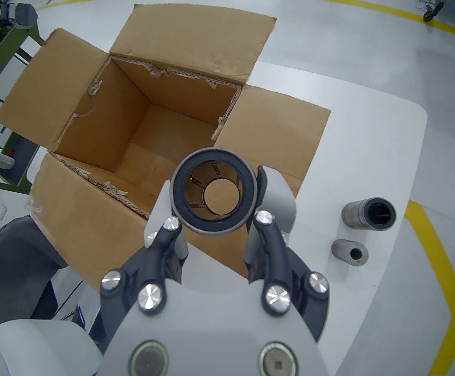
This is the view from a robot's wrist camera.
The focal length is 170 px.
Looking through the camera, the cylinder at (375, 213) is about 0.27m away.
The 3D distance between the cylinder at (375, 213) and the large bearing at (207, 166) comes to 0.32m.
The estimated width of the large bearing at (207, 166) is 0.05m.
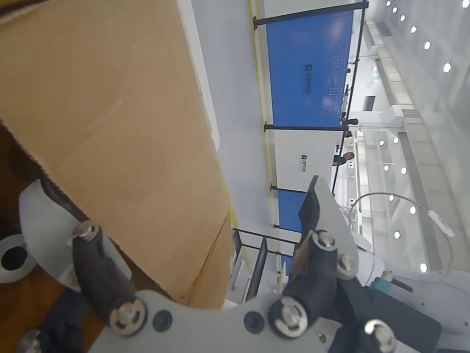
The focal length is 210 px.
Looking through the camera, the cardboard box at (90, 78) is about 0.09m away.
The 3D distance between the blue board at (308, 51) and the cardboard box at (90, 78) comes to 2.94m.
The estimated width of the blue board at (308, 51) is 0.89m.
